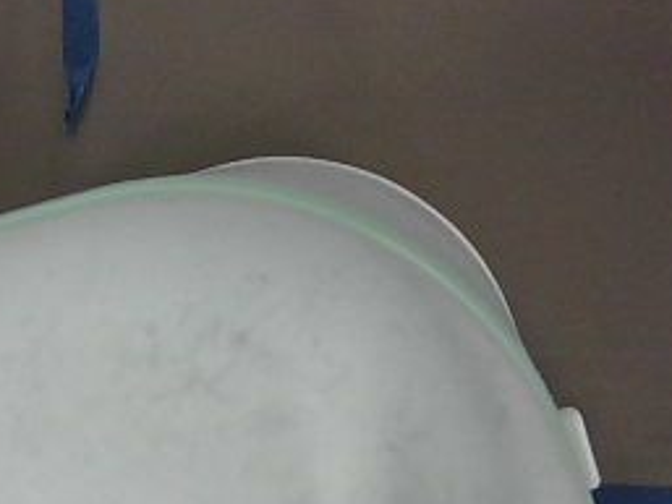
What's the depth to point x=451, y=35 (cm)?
31.9 cm.
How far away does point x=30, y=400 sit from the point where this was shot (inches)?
Maybe 5.9 in.
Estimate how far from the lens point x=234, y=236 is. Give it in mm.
Somewhere near 158 mm.
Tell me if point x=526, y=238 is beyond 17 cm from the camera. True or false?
True
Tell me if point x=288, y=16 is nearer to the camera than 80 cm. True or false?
True
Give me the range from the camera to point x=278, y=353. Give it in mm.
The depth is 149 mm.
